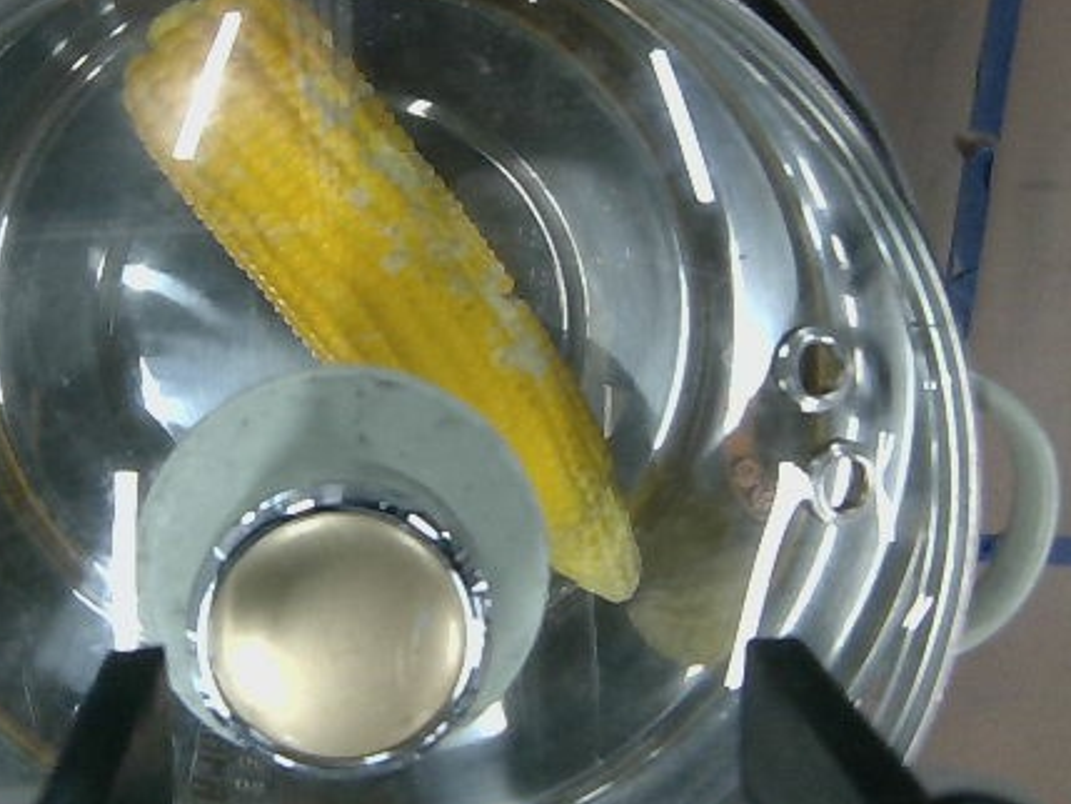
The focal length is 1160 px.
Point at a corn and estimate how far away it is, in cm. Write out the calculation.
Location: (255, 118)
Opposite edges: (173, 8), (628, 594)
Span in the image = sqrt((628 - 173)^2 + (594 - 8)^2) = 742 px
Real span: about 17.7 cm
Depth = focal length * real span / span in the image = 1160 * 17.7 / 742 = 27.7 cm
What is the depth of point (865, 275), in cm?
23.0
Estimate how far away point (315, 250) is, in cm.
26.0
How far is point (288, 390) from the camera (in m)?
0.182
